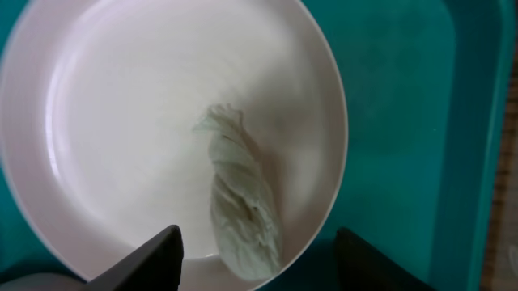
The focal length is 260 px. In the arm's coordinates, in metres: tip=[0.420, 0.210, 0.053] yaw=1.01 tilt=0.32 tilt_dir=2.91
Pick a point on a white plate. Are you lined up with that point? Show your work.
White plate: pixel (121, 65)
Where the gripper would land: (263, 211)
Offset right in the image ~ -0.082 m
Offset up in the image ~ 0.072 m
Image right, in the arm's axes = (cos(yaw), sin(yaw)) = (cos(1.01), sin(1.01)) = (0.532, 0.847)
Image up, in the arm's axes = (-sin(yaw), cos(yaw)) = (-0.847, 0.532)
Move = offset right * image right + offset up * image up = -0.082 * (0.532, 0.847) + 0.072 * (-0.847, 0.532) = (-0.105, -0.031) m
Target = tip + move = (0.420, 0.210) + (-0.105, -0.031) = (0.315, 0.179) m
Length of the move = sqrt((-0.105)**2 + (-0.031)**2) = 0.109 m
Lined up (within 0.02 m)? 0.109 >= 0.02, so no
